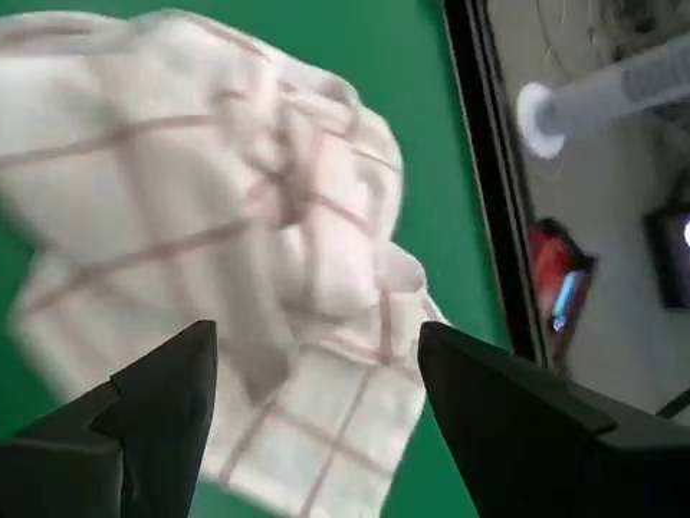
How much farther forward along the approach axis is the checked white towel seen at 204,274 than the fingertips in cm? 10.3
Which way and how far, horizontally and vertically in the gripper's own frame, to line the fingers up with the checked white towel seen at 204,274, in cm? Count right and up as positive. (-4.7, -2.5)
